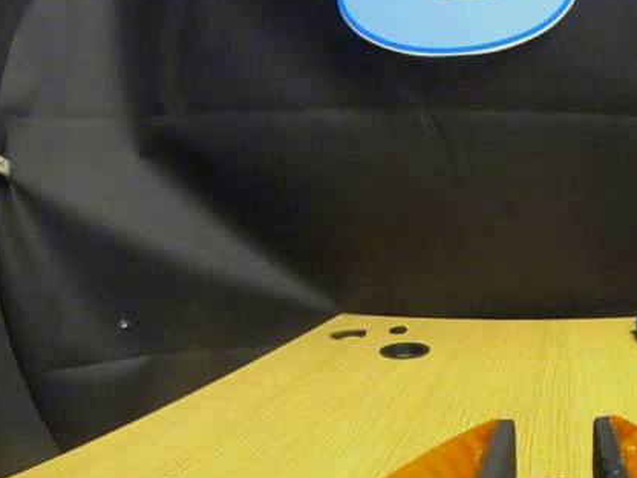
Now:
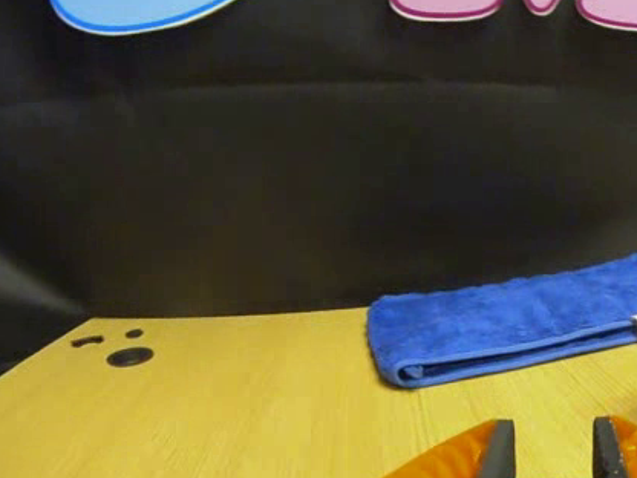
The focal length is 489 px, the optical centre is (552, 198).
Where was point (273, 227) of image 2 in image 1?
[559, 239]
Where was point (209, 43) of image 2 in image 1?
[505, 70]
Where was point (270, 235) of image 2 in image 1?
[555, 246]
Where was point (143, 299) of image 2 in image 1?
[400, 298]
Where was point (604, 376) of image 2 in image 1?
out of view
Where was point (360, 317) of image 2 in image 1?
[631, 325]
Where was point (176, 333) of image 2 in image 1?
[447, 331]
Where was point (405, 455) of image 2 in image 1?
out of view
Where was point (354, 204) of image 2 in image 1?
[636, 223]
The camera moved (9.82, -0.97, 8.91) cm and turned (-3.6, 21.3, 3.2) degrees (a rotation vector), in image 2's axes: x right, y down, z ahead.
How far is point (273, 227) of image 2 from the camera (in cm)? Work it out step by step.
Match in image 1: (559, 239)
Lens distortion: too large to triangulate
Estimated depth ≈ 47.6 cm
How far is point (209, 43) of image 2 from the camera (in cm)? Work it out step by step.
Match in image 1: (505, 70)
Lens distortion: too large to triangulate
Estimated depth ≈ 37.9 cm
